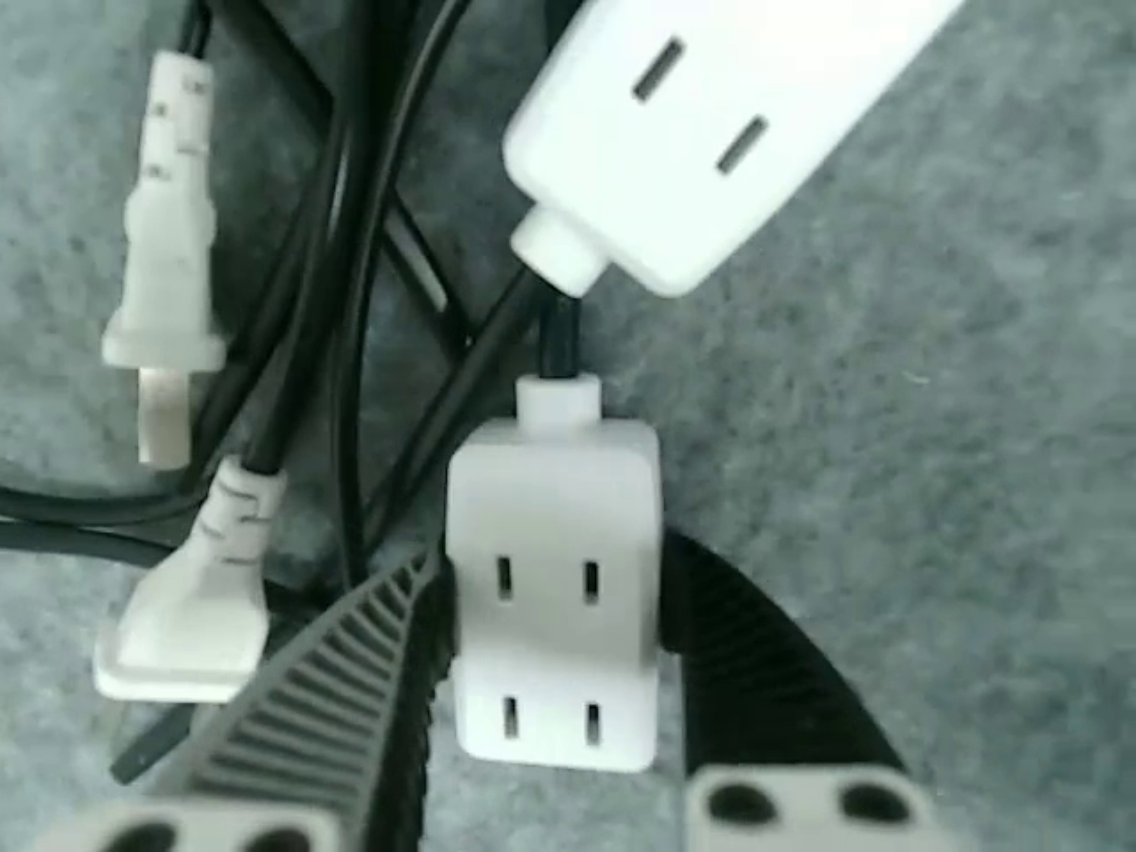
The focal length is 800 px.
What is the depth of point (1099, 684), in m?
0.124
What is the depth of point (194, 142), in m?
0.105
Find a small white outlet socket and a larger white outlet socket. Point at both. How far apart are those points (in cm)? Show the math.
Small white outlet socket: pixel (549, 533), depth ≈ 10.3 cm
Larger white outlet socket: pixel (709, 126), depth ≈ 8.5 cm
Difference across the image ≈ 4.9 cm
Depth difference = 10.3 − 8.5 = 1.8 cm
Straight-line distance = √(difference across the image² + depth difference²) = √(4.9² + 1.8²) = 5.2 cm
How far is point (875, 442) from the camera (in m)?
0.117
